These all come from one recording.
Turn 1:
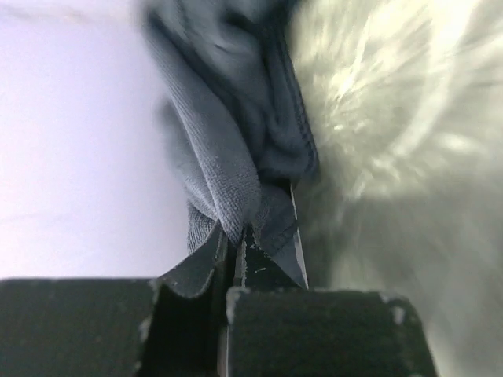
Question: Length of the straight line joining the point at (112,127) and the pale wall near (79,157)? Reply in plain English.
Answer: The straight-line distance between the point at (112,127) and the pale wall near (79,157) is 0.028m.

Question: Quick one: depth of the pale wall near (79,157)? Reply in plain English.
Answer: Looking through the camera, the pale wall near (79,157) is about 0.193m away.

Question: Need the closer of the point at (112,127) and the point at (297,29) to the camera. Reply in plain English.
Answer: When the point at (112,127) and the point at (297,29) are compared by distance to the camera, the closer is the point at (297,29).

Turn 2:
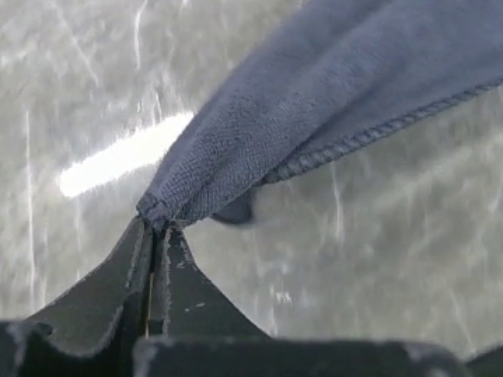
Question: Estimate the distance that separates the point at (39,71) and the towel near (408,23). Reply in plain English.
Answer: As the crow flies, the point at (39,71) to the towel near (408,23) is 0.272m.

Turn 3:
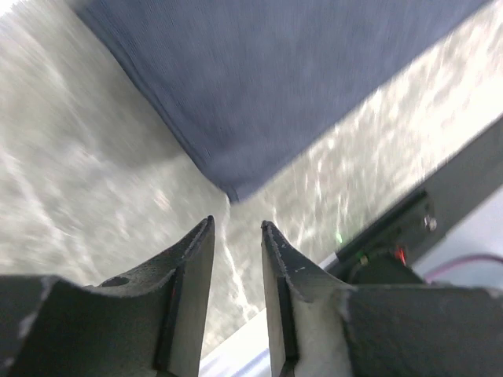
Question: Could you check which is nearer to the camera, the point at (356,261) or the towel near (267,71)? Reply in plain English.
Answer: Out of the point at (356,261) and the towel near (267,71), closest to the camera is the towel near (267,71).

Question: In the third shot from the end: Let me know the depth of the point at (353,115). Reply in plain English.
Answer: The depth of the point at (353,115) is 0.121m.

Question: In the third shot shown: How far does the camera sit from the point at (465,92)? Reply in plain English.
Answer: The camera's distance to the point at (465,92) comes out to 0.277m.

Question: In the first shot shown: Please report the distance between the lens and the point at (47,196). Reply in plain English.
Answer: The distance from the camera to the point at (47,196) is 0.188m.

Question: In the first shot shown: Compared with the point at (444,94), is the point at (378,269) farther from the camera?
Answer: Yes.

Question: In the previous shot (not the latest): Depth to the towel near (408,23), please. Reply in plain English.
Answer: Looking through the camera, the towel near (408,23) is about 0.304m away.

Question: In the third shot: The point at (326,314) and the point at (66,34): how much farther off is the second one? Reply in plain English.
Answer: The camera's distance to the point at (66,34) is greater than its distance to the point at (326,314) by 0.100m.

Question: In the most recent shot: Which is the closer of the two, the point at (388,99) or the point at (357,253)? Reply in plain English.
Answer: Between the point at (388,99) and the point at (357,253), the one closer to the camera is the point at (388,99).

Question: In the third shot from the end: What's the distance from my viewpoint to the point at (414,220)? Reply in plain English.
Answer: From the look of it, the point at (414,220) is 0.104m from the camera.

